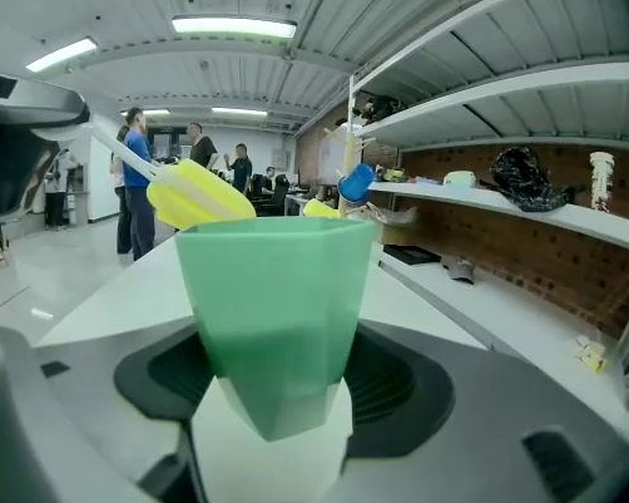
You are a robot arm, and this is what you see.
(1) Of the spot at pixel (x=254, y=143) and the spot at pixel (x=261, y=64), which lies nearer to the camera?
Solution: spot at pixel (x=261, y=64)
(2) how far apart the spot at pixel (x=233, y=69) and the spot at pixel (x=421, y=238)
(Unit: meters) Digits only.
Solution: 3.68
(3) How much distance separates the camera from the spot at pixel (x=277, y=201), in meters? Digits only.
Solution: 2.99
